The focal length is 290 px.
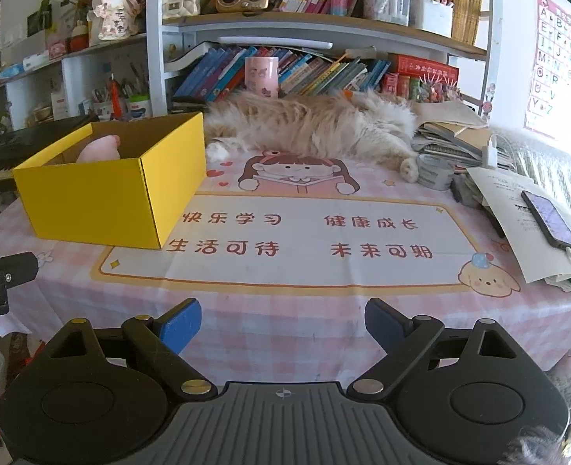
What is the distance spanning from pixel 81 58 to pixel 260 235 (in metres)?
1.011

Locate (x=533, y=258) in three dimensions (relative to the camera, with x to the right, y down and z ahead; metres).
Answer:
(0.332, 0.035, 0.285)

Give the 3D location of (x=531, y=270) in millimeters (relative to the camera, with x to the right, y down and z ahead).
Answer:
(320, 49, 277)

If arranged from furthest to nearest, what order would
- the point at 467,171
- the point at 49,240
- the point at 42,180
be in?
the point at 467,171, the point at 49,240, the point at 42,180

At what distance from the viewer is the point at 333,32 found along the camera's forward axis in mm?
715

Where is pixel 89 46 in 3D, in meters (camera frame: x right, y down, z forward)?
(-0.621, -0.590, 0.625)

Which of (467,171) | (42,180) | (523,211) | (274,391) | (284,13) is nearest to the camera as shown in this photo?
(274,391)

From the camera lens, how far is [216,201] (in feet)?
1.379

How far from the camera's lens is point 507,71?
0.778 metres

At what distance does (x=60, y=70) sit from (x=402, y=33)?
1329mm

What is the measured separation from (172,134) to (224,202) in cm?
13.1

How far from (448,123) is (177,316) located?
0.674 metres

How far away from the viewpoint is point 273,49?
27.11 inches

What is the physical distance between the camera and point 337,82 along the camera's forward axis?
2.384 ft

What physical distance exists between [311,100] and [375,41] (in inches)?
15.74

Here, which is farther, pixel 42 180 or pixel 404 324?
pixel 42 180

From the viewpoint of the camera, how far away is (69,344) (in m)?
0.065

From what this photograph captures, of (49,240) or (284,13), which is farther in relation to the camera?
(284,13)

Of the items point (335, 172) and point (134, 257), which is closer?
point (134, 257)

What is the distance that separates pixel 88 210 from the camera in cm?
29.2

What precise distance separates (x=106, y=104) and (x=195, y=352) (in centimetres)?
93.4

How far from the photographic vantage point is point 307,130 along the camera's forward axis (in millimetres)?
562

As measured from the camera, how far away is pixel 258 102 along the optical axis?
1.878 ft
